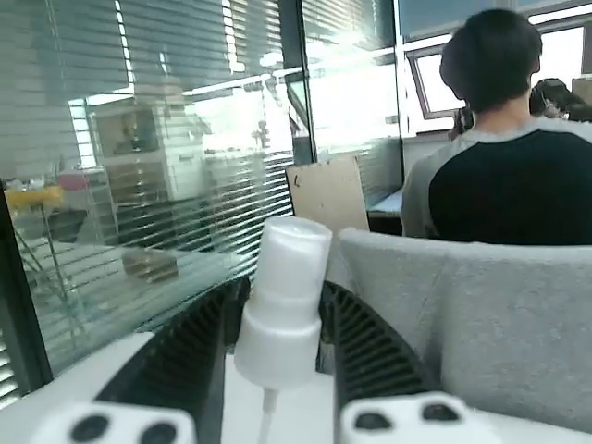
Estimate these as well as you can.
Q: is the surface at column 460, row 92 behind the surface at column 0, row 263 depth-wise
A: yes
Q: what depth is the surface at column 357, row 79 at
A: 170 cm
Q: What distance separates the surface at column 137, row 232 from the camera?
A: 85 cm
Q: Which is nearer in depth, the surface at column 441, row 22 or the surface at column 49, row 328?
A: the surface at column 49, row 328
